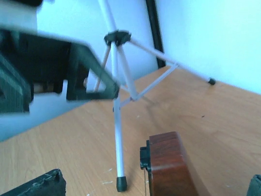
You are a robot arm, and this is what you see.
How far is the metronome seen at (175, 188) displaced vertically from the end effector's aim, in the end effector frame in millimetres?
38 millimeters down
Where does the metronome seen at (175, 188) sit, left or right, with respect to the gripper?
right
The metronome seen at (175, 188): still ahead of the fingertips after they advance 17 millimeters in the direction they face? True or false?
true
